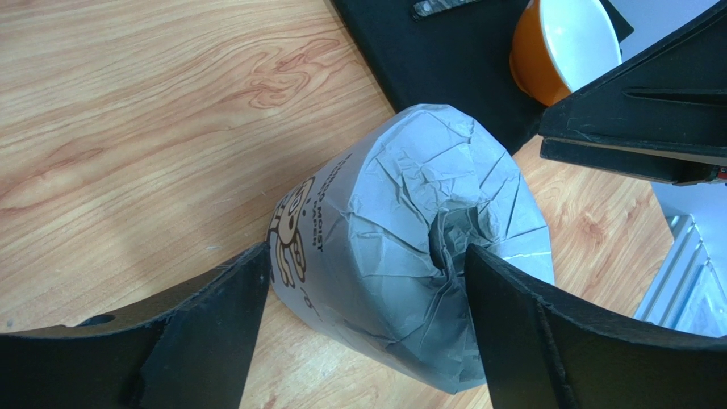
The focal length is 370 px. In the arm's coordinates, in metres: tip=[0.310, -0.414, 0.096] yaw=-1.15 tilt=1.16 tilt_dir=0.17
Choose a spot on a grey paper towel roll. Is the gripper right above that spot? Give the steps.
Grey paper towel roll: at (420, 193)
Going straight down, the gripper lands at: (366, 254)
Offset right in the picture ≈ 0.003 m
Offset up in the picture ≈ 0.018 m
Picture right, in the arm's axes = (cos(yaw), sin(yaw)) = (cos(-1.15), sin(-1.15)) = (0.408, -0.913)
Picture up, in the arm's axes = (-sin(yaw), cos(yaw)) = (0.913, 0.408)
Move = offset right × picture right + offset up × picture up = 0.003 × (0.408, -0.913) + 0.018 × (0.913, 0.408) = (0.018, 0.005) m
Target = tip + move = (0.310, -0.414) + (0.018, 0.005) = (0.328, -0.409) m
Distance to move = √(0.018² + 0.005²) = 0.019 m
Lined up (within 0.02 m)? 0.019 < 0.02, so yes
